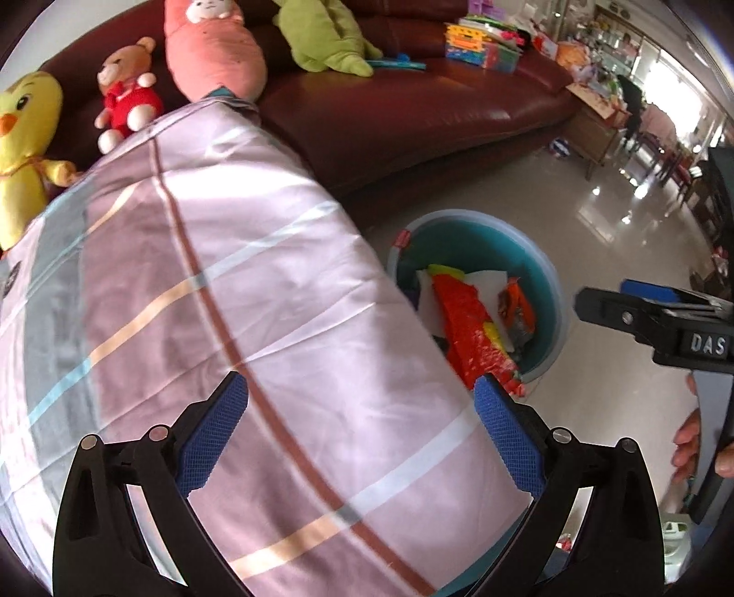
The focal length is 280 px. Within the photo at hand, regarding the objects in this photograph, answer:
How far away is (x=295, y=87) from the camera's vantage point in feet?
1.836

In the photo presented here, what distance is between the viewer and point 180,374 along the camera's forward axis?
0.559 feet

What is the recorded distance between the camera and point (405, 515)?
0.445ft

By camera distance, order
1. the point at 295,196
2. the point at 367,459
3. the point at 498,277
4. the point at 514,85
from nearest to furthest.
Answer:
the point at 367,459 → the point at 295,196 → the point at 498,277 → the point at 514,85

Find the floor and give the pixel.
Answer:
(610, 215)

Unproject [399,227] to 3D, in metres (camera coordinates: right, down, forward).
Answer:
(0.130, -0.230, 0.876)

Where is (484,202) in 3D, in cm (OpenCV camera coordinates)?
(49.8, -38.4, 99.6)

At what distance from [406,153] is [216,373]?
56.5 cm

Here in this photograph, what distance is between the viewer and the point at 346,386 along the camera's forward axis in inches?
6.82

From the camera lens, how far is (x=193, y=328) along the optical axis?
0.188m

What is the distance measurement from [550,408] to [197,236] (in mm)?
883

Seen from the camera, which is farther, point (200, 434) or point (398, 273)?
point (398, 273)

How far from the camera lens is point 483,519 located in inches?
5.14

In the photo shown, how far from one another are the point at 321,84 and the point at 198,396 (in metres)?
0.726

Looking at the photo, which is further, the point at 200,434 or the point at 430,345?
the point at 430,345

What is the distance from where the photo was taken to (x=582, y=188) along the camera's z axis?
118.7 centimetres

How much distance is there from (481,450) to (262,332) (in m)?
0.171

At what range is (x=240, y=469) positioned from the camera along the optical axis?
0.144 m
